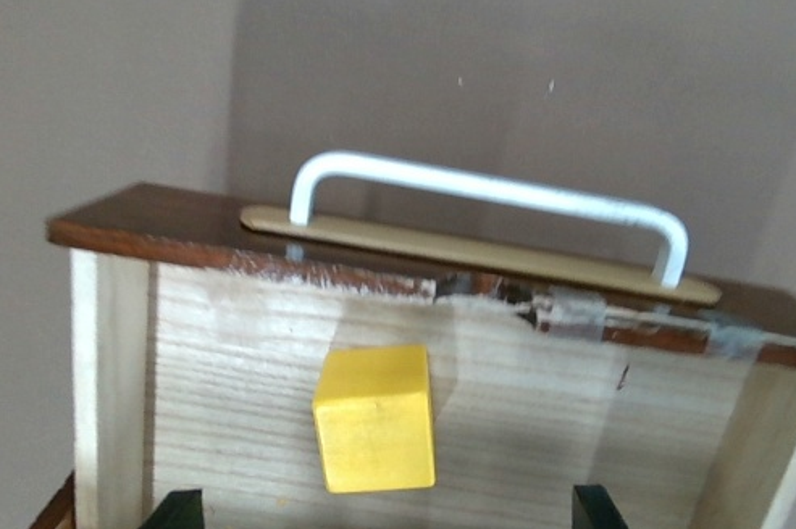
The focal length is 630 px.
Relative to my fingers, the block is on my left.
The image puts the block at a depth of 0.265m.
